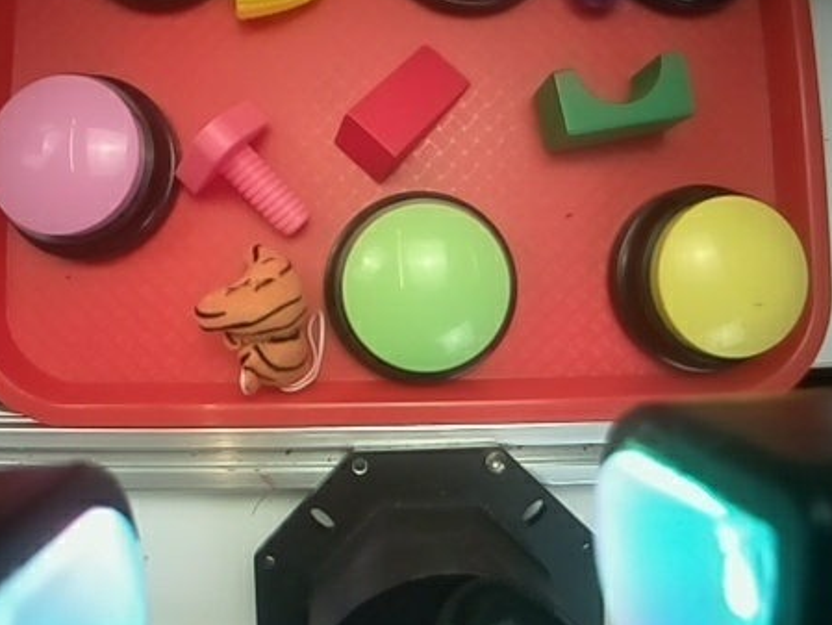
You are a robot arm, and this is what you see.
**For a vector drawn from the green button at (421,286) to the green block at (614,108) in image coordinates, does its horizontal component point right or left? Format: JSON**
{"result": "right"}

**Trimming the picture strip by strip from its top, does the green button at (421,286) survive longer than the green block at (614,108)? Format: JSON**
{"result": "yes"}

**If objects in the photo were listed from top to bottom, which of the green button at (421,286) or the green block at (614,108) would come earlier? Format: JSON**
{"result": "the green block"}

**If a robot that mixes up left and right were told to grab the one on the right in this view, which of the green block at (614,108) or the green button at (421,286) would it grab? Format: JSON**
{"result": "the green button"}

